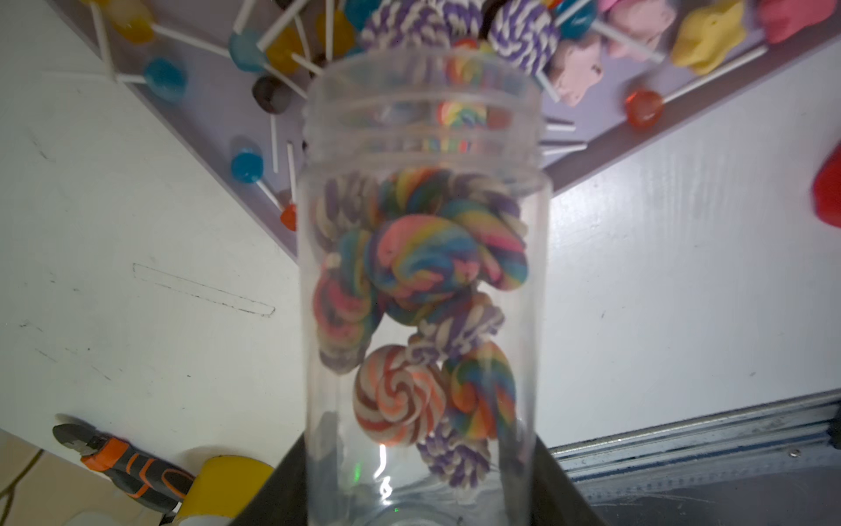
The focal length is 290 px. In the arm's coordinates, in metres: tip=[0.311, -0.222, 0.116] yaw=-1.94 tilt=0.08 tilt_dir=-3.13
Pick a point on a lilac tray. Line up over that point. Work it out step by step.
Lilac tray: pixel (217, 121)
Going straight down, the gripper lands at: (415, 255)
Error right in the image ~ -0.095 m
Error up in the image ~ 0.075 m
Image right, in the arm's axes = (cos(yaw), sin(yaw)) = (cos(-1.94), sin(-1.94)) = (-0.361, -0.933)
Image up, in the arm's axes = (-sin(yaw), cos(yaw)) = (0.933, -0.361)
Move = error right * image right + error up * image up = -0.095 * (-0.361, -0.933) + 0.075 * (0.933, -0.361) = (0.104, 0.062) m
Target = tip + move = (0.311, -0.222) + (0.104, 0.062) = (0.415, -0.160) m
Distance to move = sqrt(0.104**2 + 0.062**2) = 0.121 m
Lined up before moving (within 0.02 m)? 0.121 >= 0.02, so no
